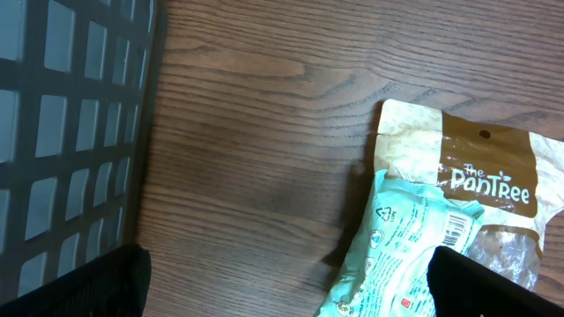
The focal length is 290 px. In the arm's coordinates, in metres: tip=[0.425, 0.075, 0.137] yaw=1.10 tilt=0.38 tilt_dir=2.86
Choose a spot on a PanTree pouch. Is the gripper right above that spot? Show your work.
PanTree pouch: pixel (494, 164)
Where the gripper would land: (294, 185)
Offset right in the picture ≈ 0.138 m
Offset up in the picture ≈ 0.023 m
Picture right, in the arm's axes = (cos(yaw), sin(yaw)) = (cos(1.10), sin(1.10)) = (0.454, 0.891)
Picture up, in the arm's axes = (-sin(yaw), cos(yaw)) = (-0.891, 0.454)
Move = offset right × picture right + offset up × picture up = 0.138 × (0.454, 0.891) + 0.023 × (-0.891, 0.454) = (0.042, 0.133) m
Target = tip + move = (0.425, 0.075) + (0.042, 0.133) = (0.467, 0.208) m
Distance to move = √(0.042² + 0.133²) = 0.139 m
Lined up (within 0.02 m)? 0.139 ≥ 0.02, so no
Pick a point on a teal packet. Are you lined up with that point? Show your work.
Teal packet: pixel (414, 221)
Where the gripper would land: (294, 185)
Offset right in the picture ≈ 0.077 m
Offset up in the picture ≈ -0.012 m
Picture right, in the arm's axes = (cos(yaw), sin(yaw)) = (cos(1.10), sin(1.10)) = (0.454, 0.891)
Picture up, in the arm's axes = (-sin(yaw), cos(yaw)) = (-0.891, 0.454)
Move = offset right × picture right + offset up × picture up = 0.077 × (0.454, 0.891) + (-0.012) × (-0.891, 0.454) = (0.046, 0.063) m
Target = tip + move = (0.425, 0.075) + (0.046, 0.063) = (0.471, 0.138) m
Distance to move = √(0.046² + 0.063²) = 0.078 m
Lined up (within 0.02 m)? 0.078 ≥ 0.02, so no
